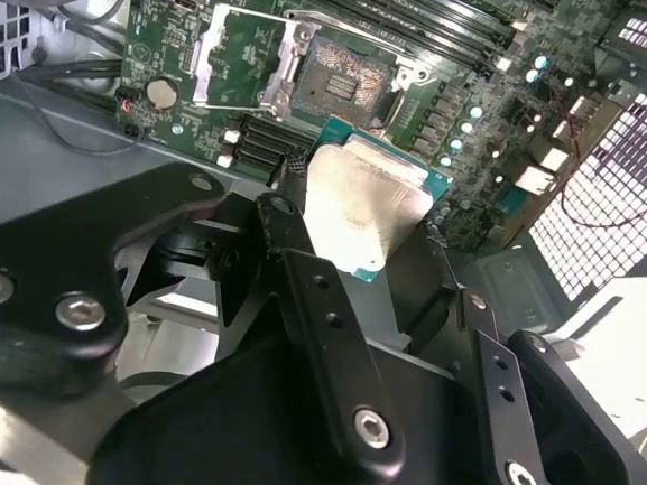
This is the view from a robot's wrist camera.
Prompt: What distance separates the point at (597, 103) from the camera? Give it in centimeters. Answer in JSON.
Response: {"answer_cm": 28.9}

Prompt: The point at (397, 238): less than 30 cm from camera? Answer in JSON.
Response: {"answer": true}

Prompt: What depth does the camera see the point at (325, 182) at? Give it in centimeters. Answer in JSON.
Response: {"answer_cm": 14.1}

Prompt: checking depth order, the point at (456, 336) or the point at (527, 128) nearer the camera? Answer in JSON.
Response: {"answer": "point at (456, 336)"}

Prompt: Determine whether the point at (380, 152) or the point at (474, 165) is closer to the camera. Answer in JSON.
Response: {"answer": "point at (380, 152)"}

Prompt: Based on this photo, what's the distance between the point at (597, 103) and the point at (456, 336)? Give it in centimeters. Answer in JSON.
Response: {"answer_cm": 26.3}

